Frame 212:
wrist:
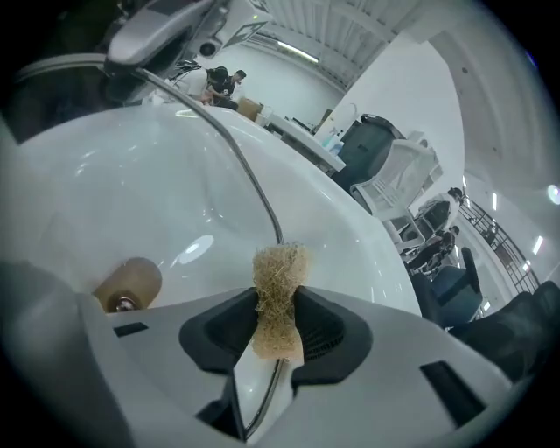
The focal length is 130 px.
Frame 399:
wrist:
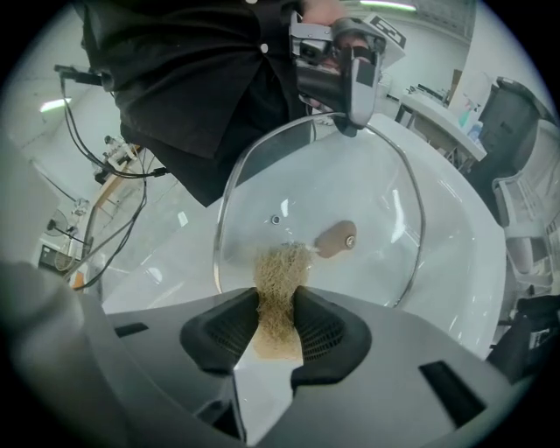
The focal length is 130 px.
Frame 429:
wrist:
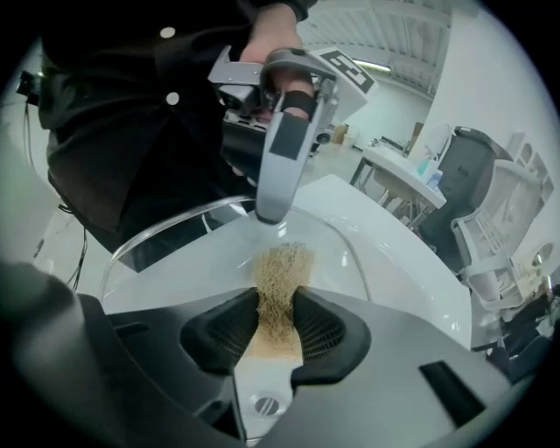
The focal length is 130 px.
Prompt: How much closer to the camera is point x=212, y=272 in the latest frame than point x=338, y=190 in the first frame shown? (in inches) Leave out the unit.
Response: 4.6

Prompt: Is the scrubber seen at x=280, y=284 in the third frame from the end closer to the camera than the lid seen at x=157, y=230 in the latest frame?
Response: No.

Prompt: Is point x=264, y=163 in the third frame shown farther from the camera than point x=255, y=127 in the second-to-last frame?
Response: No.

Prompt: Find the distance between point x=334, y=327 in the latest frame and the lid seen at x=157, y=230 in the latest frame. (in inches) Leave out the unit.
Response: 4.8

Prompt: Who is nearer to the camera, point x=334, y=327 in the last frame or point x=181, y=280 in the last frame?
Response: point x=334, y=327 in the last frame

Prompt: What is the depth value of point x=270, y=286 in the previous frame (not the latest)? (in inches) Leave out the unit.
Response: 4.0

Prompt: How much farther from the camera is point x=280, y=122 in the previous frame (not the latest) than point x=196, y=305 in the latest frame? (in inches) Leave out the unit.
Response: 5.2

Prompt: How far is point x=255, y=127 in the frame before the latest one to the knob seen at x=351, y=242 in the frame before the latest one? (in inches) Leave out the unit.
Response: 8.3

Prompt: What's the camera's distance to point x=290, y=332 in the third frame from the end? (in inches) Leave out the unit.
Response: 3.7

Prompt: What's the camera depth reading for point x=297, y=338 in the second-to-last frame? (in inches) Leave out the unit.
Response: 3.8

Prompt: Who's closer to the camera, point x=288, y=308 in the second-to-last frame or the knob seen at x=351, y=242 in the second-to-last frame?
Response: point x=288, y=308 in the second-to-last frame

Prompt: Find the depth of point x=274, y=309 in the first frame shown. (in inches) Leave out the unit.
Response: 3.7

